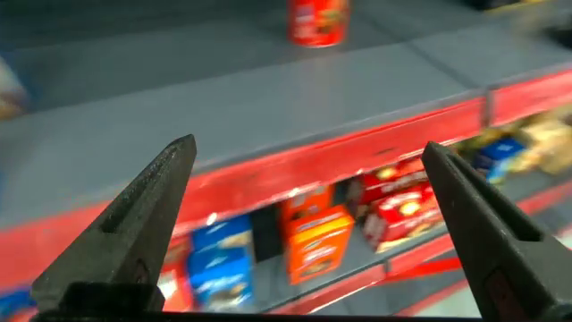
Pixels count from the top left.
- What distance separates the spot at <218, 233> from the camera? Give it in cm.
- The depth of the spot at <218, 233> is 51.4 cm.
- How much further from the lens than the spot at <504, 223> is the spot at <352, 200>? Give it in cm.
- The front-to-back separation from the spot at <504, 223> back to the spot at <352, 200> is 61.2 cm.
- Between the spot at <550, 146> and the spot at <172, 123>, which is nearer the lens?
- Of the spot at <550, 146> and the spot at <172, 123>, the one nearer the lens is the spot at <172, 123>.
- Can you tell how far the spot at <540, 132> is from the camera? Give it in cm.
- The range from the camera to the spot at <540, 132> is 68.0 cm.
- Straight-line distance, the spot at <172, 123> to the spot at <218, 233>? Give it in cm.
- The actual distance between the spot at <172, 123> and the spot at <218, 233> is close to 28.9 cm.
